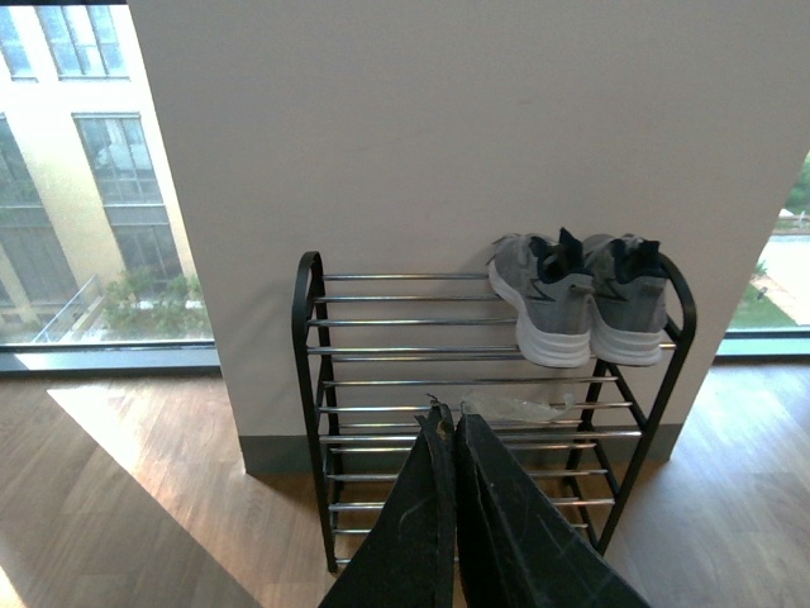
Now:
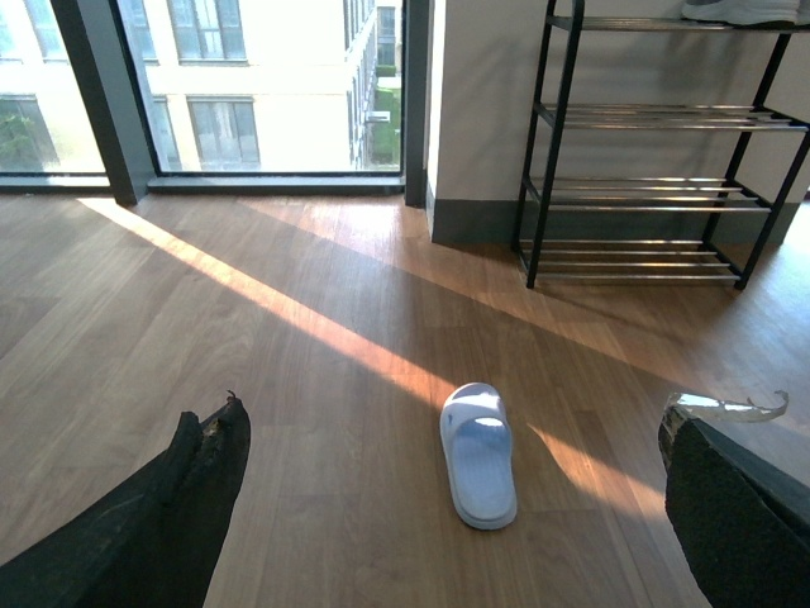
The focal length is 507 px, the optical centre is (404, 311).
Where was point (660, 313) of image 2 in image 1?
hidden
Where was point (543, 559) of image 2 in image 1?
hidden
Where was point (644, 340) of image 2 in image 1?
hidden
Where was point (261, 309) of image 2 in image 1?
hidden
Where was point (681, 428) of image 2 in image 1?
on the gripper
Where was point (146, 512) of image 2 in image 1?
on the gripper
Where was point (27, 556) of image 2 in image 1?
on the gripper
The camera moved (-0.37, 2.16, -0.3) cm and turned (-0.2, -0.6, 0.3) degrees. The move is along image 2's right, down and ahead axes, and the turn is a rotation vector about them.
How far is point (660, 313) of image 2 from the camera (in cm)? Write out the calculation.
Match in image 1: hidden, so can't triangulate
Estimated depth ~ 101.0 cm
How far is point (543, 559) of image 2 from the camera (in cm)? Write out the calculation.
Match in image 1: hidden, so can't triangulate
Estimated depth ~ 59.2 cm
